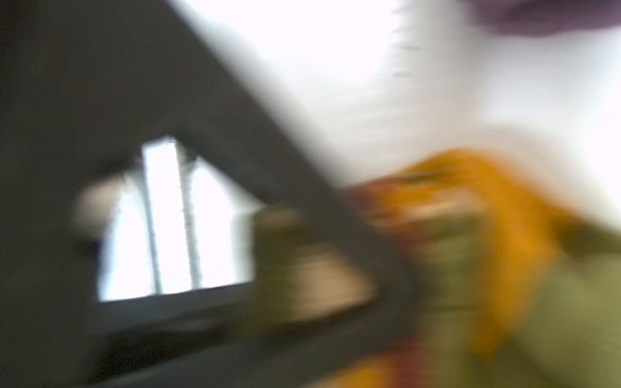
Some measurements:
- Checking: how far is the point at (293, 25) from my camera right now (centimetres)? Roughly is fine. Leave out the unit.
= 12
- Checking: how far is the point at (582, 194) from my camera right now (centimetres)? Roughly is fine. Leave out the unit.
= 8
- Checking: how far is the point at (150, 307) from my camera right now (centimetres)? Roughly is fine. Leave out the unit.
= 9
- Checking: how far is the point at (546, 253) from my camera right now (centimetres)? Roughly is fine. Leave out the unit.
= 8
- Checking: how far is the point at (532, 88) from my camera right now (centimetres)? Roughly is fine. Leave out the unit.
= 9
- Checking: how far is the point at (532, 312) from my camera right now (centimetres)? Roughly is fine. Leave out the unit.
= 8
